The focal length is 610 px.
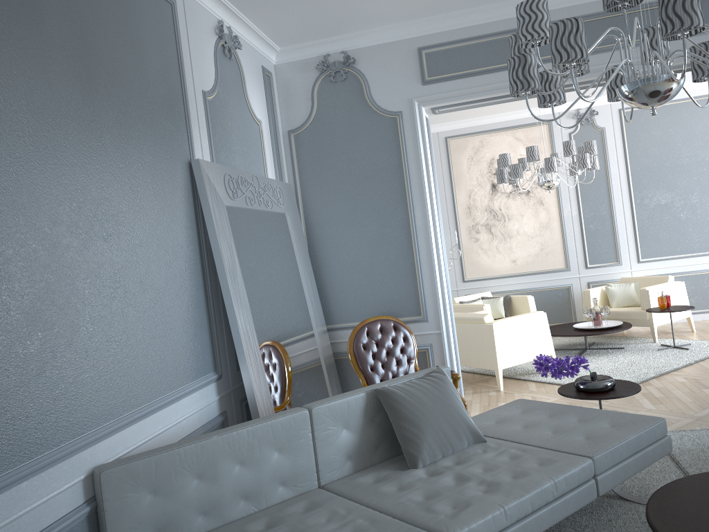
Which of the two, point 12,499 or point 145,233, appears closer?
point 12,499

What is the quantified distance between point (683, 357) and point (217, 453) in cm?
462

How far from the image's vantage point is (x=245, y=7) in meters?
3.55

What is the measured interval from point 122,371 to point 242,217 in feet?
4.17

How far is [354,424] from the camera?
99.8 inches

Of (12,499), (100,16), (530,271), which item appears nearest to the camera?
(12,499)

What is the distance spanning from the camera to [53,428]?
184 cm

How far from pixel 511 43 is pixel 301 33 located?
1.93 metres

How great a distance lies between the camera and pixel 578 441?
8.37 ft

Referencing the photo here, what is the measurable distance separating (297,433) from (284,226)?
5.98 ft

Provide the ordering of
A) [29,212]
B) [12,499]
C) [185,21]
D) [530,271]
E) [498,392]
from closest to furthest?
[12,499] → [29,212] → [185,21] → [498,392] → [530,271]

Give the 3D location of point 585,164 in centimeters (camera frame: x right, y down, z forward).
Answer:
(216, -85, 574)

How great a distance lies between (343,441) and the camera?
98.1 inches

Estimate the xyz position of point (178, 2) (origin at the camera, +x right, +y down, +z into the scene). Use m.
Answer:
(-0.86, -1.24, 3.00)

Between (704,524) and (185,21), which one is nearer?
(704,524)

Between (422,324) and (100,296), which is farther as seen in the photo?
(422,324)

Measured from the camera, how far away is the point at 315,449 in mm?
2412

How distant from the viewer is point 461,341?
17.7ft

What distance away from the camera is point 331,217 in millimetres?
4305

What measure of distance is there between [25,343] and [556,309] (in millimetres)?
6668

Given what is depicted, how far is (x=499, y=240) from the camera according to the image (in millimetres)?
7608

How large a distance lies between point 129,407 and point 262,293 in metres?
1.18

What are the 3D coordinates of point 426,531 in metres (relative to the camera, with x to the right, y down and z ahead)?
(0.23, 0.86, 1.91)
